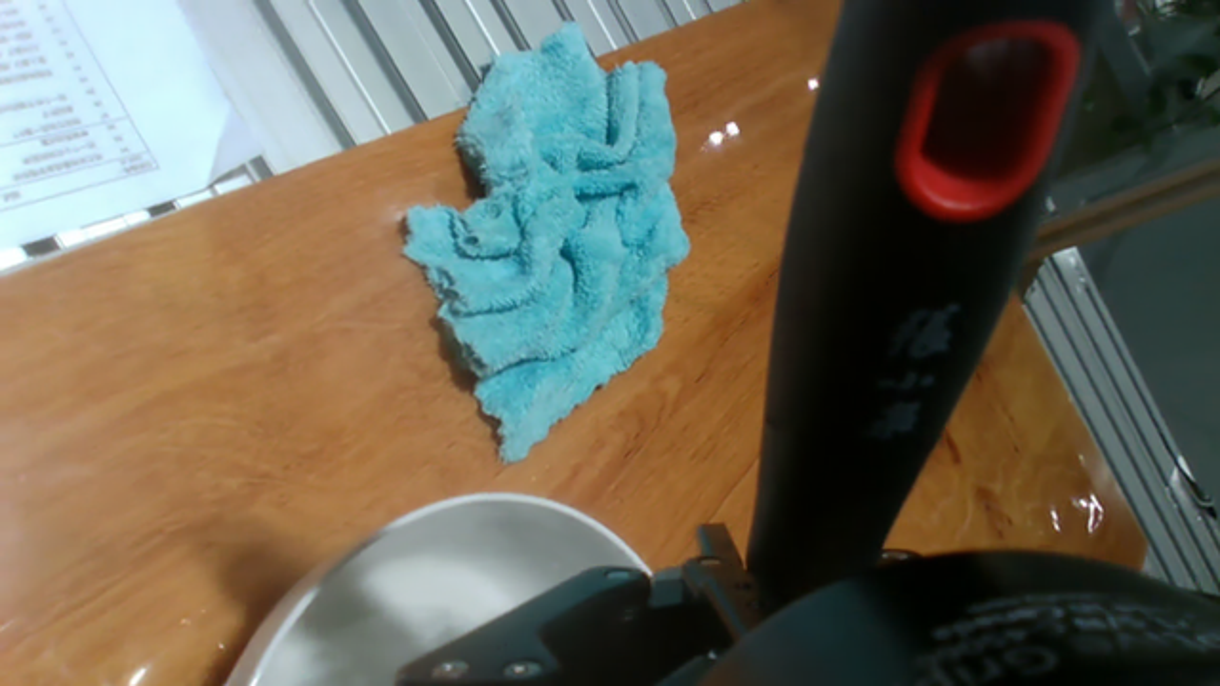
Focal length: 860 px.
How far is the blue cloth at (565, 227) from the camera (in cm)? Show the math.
Real span ~ 17.2 cm
Endpoints: (490, 69), (630, 365)
Span in pixels = sqrt((630 - 490)**2 + (365 - 69)**2) = 327 px
Depth = focal length * real span / span in pixels = 860 * 17.2 / 327 = 45.2 cm
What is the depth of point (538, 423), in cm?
41.8
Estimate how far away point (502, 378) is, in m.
0.41
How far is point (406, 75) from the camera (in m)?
0.44
